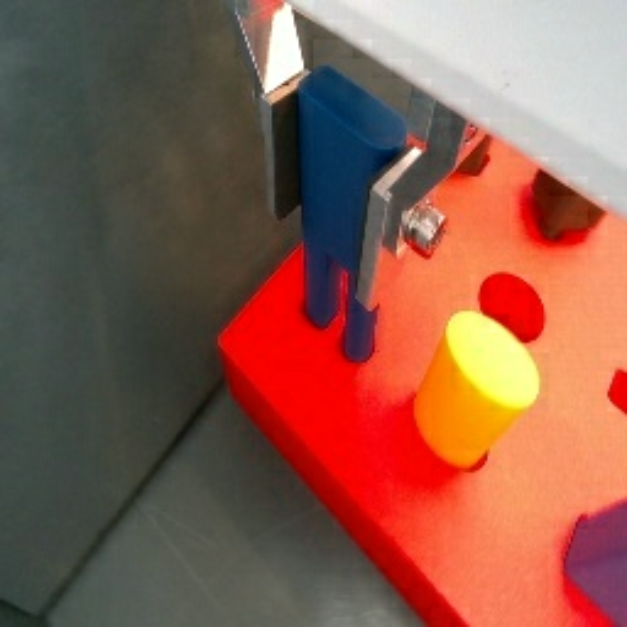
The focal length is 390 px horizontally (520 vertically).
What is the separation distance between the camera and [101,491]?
0.644 ft

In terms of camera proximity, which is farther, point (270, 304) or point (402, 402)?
point (270, 304)

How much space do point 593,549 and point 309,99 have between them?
0.490 ft

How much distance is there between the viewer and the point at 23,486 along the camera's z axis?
0.18 metres

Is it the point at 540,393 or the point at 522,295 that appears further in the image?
the point at 522,295

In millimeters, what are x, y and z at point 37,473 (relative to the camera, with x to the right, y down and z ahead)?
(-126, 56, 179)

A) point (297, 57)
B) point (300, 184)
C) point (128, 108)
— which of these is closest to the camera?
point (297, 57)

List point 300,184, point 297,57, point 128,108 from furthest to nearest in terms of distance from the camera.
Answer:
point 128,108 → point 300,184 → point 297,57

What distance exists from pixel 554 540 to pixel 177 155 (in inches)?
8.92

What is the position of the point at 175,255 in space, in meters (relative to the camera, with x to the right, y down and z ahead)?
(-0.074, -0.025, 0.216)

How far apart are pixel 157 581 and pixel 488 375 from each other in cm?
17.4

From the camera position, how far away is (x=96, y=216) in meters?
0.19

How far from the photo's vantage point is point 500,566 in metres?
0.15

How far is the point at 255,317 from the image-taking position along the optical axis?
0.666 feet

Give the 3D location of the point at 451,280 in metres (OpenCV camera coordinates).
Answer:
(0.079, -0.014, 0.207)

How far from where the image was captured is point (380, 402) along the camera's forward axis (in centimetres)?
18.0

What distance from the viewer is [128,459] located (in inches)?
8.01

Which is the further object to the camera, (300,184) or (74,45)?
(74,45)

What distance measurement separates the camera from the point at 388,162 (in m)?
0.11

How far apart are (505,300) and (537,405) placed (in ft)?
0.17

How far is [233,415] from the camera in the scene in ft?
0.76

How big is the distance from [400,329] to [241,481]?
0.11 m

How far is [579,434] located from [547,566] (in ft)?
0.16
